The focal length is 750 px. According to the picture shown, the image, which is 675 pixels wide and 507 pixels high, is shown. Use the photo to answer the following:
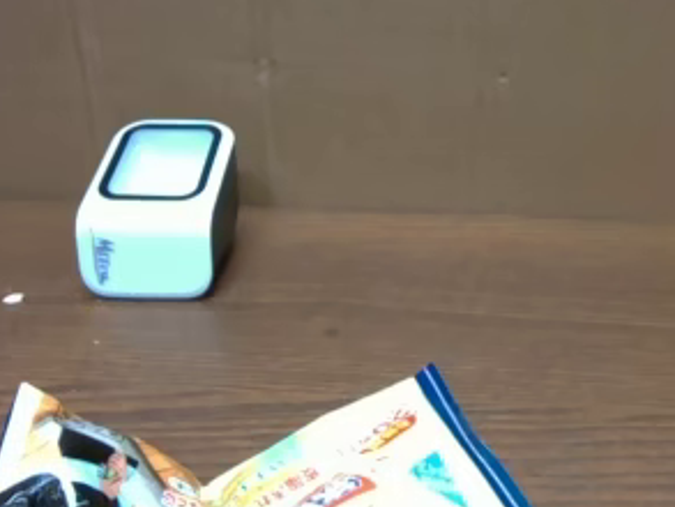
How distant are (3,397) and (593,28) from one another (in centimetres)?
46.5

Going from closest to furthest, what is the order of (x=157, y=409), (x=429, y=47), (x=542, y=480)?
(x=542, y=480) → (x=157, y=409) → (x=429, y=47)

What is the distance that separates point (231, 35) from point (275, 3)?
0.045 meters

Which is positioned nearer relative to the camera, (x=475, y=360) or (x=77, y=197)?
(x=475, y=360)

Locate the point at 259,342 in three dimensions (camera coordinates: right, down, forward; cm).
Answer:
(-4.6, 5.4, 47.0)

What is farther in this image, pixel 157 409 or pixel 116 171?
pixel 116 171

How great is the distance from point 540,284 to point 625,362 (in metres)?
0.102

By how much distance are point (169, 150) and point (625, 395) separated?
349 mm

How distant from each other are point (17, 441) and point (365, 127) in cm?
40.1

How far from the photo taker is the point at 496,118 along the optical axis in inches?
23.32

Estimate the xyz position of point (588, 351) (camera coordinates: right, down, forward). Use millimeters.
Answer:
(152, 59, 439)

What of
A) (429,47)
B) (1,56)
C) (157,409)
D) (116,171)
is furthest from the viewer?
(1,56)

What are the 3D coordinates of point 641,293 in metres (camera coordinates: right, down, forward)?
(0.211, 0.028, 0.498)

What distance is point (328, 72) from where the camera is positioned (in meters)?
0.602

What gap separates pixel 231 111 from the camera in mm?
631

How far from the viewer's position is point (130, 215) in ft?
1.651

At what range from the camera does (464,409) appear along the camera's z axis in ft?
1.309

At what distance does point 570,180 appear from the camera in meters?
0.603

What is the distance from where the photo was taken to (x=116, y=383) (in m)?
0.438

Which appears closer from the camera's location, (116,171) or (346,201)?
(116,171)

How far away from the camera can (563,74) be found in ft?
1.862

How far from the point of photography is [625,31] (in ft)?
1.785

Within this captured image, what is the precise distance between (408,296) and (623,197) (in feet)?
0.731
